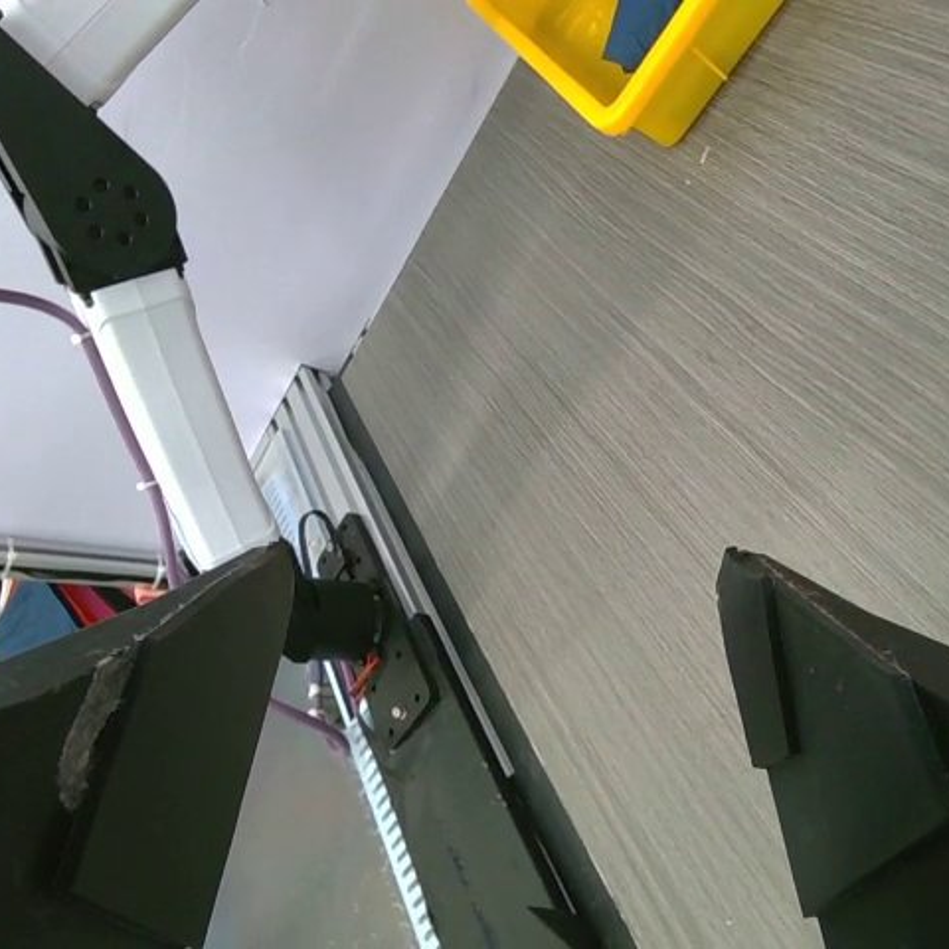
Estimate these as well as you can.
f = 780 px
Q1. Horizontal alignment with the yellow bin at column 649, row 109 requires moving which way, left or right?
A1. right

Q2. How far away along the pointing direction is the yellow bin from the gripper fingertips? Use inches.
A2. 14.2 inches

